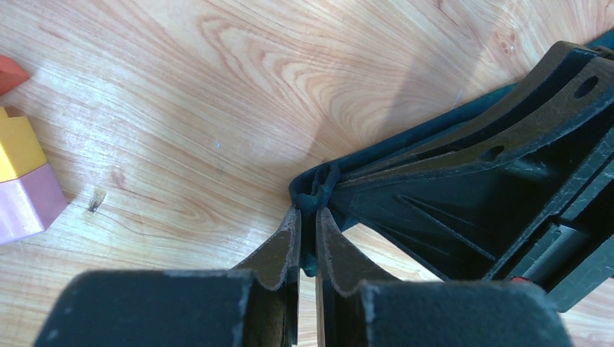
Estimate how far from the lens the surface at (253,56) is. Roughly is fine.

6 inches.

Tell which is farther away: the surface at (588,179) or the surface at (42,129).

The surface at (42,129).

Find the distance between the surface at (253,56) and the surface at (12,185). Roughly is fine.

4 inches.

Tell me the distance from the viewpoint to the surface at (499,180). Roughly is fine.

5 inches.

Which is the closer of the two, the surface at (213,234) or the surface at (12,185)?

The surface at (12,185).

Estimate the distance from the camera to the surface at (112,239). Roughly is fine.

6 inches.

